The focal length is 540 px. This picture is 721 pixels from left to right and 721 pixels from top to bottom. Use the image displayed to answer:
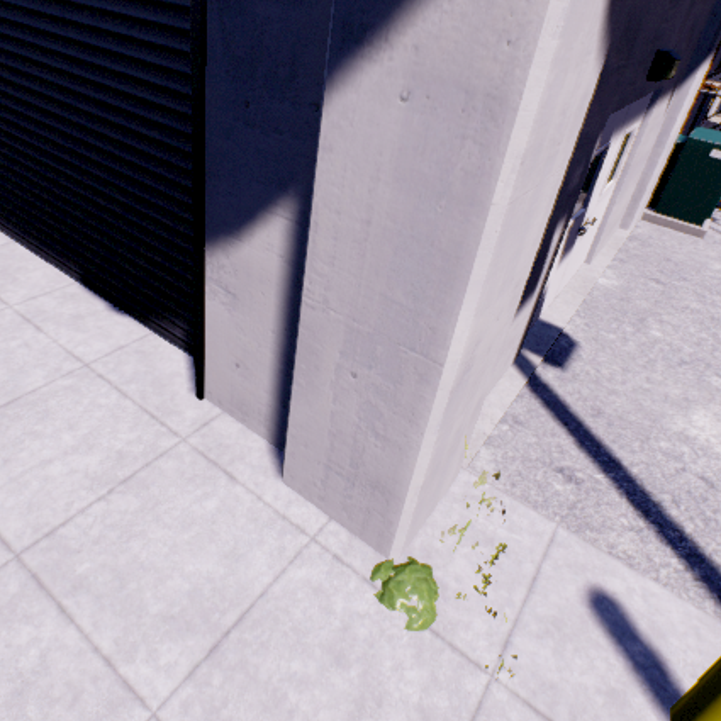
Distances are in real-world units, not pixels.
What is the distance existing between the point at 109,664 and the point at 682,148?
1070 cm

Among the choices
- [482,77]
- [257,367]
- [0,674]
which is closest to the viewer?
[482,77]

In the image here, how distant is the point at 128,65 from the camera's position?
3.70 metres

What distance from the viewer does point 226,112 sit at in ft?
9.90

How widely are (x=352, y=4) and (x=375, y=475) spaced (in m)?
2.52

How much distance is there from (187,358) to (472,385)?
108 inches

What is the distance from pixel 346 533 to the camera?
3786 mm

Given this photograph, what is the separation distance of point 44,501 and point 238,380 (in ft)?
4.84

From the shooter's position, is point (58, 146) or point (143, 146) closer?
point (143, 146)

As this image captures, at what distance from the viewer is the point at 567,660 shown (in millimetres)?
3403

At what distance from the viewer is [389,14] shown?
6.71 feet

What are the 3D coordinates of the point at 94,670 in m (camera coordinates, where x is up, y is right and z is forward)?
(-1.55, -1.36, 2.92)

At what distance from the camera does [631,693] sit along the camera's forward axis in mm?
3332

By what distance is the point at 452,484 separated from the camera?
426 cm

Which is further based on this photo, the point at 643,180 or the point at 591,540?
the point at 643,180

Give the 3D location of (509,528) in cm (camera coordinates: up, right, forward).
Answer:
(-114, 103, 404)

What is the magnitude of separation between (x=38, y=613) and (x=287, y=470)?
1.62 m

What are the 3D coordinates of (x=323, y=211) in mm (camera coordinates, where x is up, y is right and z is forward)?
(772, -194, 2691)

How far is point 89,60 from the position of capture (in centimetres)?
391

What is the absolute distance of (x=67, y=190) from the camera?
16.1 feet

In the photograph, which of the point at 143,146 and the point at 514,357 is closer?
the point at 143,146

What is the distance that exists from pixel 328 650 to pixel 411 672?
1.51 ft

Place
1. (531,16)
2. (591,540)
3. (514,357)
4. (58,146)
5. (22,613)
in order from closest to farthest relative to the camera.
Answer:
1. (531,16)
2. (22,613)
3. (591,540)
4. (58,146)
5. (514,357)
